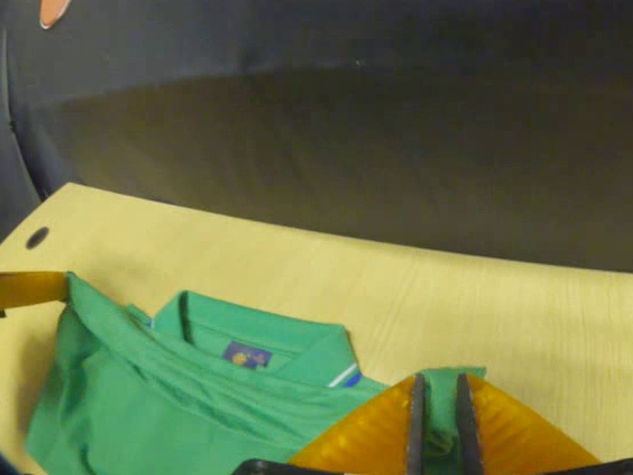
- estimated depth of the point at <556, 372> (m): 0.178
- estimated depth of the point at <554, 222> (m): 0.209
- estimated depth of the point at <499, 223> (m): 0.234
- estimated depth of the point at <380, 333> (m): 0.240
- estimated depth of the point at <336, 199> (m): 0.288
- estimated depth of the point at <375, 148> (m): 0.226
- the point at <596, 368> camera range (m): 0.168
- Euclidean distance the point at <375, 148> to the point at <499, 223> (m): 0.106
